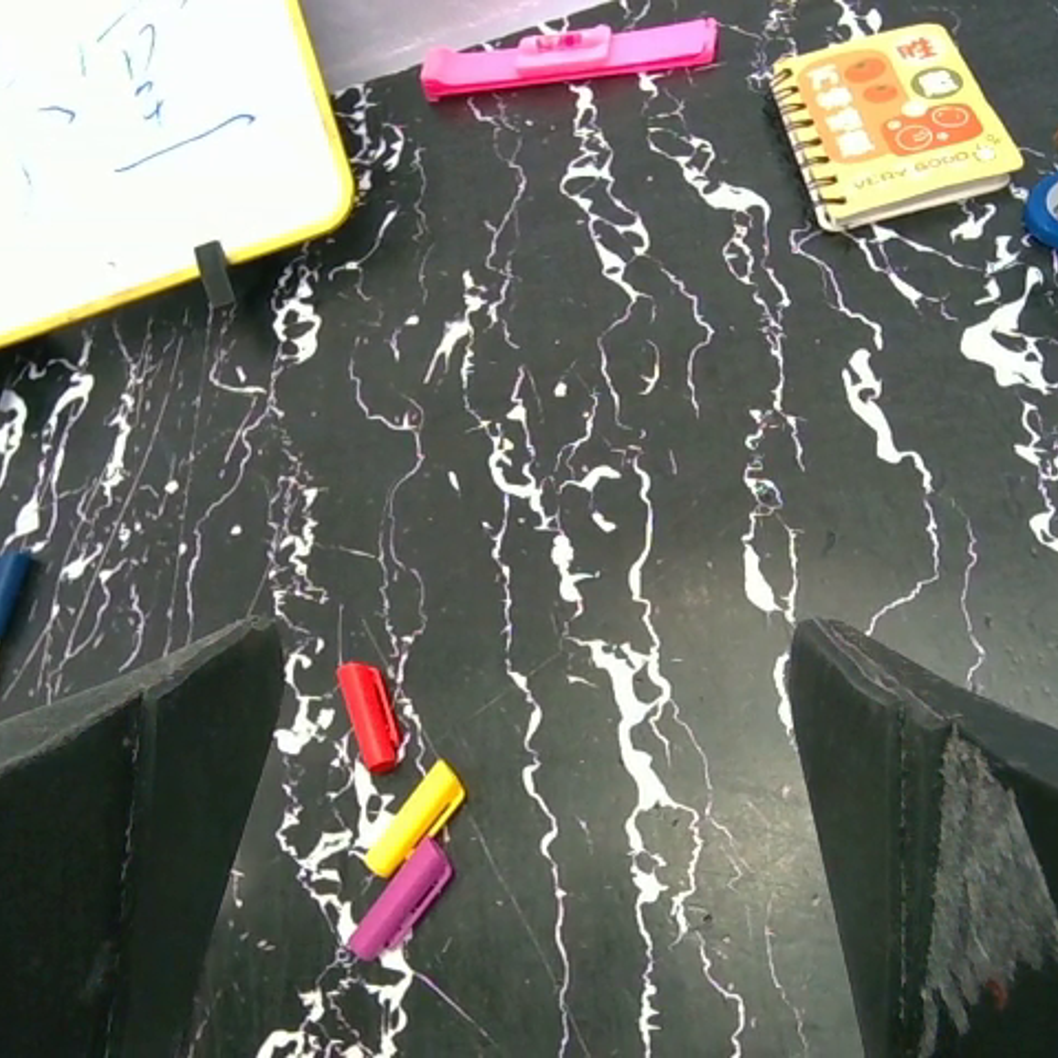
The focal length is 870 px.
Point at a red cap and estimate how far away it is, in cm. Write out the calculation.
Location: (362, 682)
Edge pixels: (356, 665), (388, 770)
Span in the image = √((388 − 356)² + (770 − 665)²) = 110 px
Actual span ≈ 4.1 cm
Depth = focal length × actual span / span in the image = 870 × 4.1 / 110 = 32.4 cm
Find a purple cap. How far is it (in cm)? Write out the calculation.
Location: (419, 880)
Edge pixels: (360, 956), (442, 852)
Span in the image = √((442 − 360)² + (956 − 852)²) = 132 px
Actual span ≈ 4.1 cm
Depth = focal length × actual span / span in the image = 870 × 4.1 / 132 = 27.0 cm
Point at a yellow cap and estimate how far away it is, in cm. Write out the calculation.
Location: (430, 805)
Edge pixels: (377, 871), (455, 773)
Span in the image = √((455 − 377)² + (871 − 773)²) = 125 px
Actual span ≈ 4.1 cm
Depth = focal length × actual span / span in the image = 870 × 4.1 / 125 = 28.5 cm
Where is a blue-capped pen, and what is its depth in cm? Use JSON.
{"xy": [9, 571], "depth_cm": 39.0}
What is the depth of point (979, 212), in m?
0.354
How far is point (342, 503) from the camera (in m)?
0.371
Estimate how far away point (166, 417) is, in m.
0.422
